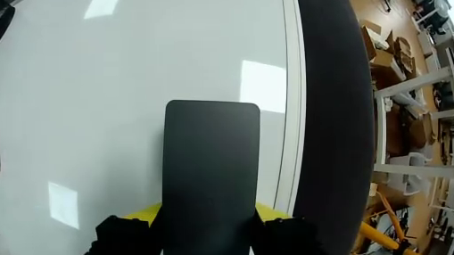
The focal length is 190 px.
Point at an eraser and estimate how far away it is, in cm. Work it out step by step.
Position in the image: (210, 172)
Edges: (162, 191), (255, 199)
Size in the image = sqrt((255 - 162)^2 + (199 - 191)^2) = 93 px
Actual size ≈ 4.6 cm
Depth = focal length * actual size / size in the image = 190 * 4.6 / 93 = 9.4 cm
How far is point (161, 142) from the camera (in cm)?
13.0
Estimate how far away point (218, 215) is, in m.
0.09
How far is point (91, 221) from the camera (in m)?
0.13
